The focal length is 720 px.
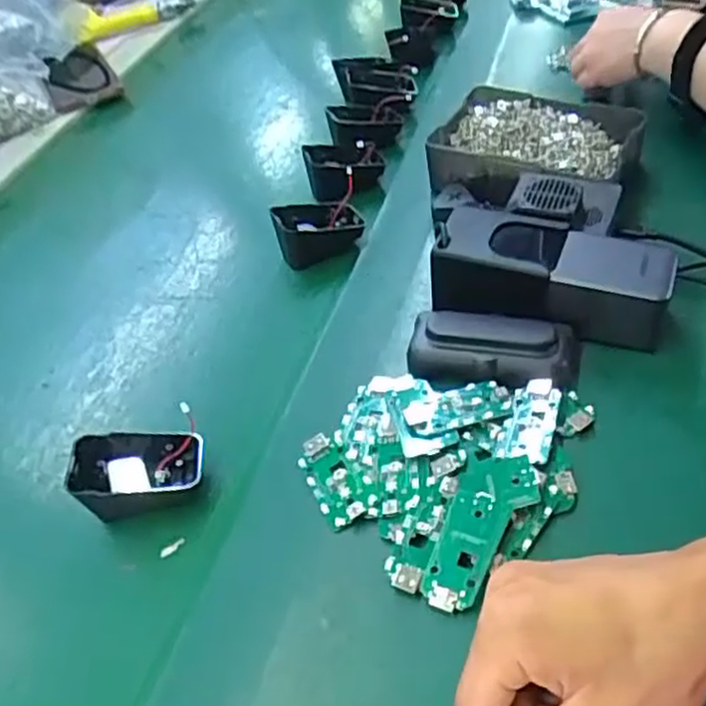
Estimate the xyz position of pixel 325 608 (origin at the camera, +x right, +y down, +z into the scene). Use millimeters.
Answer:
(-13, 132, 372)

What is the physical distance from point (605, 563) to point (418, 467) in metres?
0.156

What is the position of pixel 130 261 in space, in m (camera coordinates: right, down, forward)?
(-0.185, -0.077, 0.662)

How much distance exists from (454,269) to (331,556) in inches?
8.02

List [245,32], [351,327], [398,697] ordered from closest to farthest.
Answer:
[398,697]
[351,327]
[245,32]

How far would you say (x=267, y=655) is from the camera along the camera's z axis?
36.3cm

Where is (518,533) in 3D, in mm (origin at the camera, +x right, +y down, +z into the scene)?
(89, 97, 373)

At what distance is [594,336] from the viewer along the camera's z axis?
1.545 feet

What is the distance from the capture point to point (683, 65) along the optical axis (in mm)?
572

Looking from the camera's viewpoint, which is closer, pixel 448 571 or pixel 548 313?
pixel 448 571

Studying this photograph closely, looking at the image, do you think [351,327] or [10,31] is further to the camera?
[10,31]

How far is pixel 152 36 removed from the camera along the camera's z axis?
3.500ft

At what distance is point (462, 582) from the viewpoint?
1.171 feet

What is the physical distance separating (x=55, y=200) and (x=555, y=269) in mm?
705

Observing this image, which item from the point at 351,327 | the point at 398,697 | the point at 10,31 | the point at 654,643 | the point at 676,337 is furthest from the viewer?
the point at 10,31

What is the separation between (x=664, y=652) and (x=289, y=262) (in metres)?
0.433

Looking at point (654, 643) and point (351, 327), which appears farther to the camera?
point (351, 327)

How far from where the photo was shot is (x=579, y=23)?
0.870 meters

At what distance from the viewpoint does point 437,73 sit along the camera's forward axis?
0.802 m

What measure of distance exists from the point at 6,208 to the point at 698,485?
2.744 ft

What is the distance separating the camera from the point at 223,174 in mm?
1068

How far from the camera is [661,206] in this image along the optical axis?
561 millimetres

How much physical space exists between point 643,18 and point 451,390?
1.418 feet
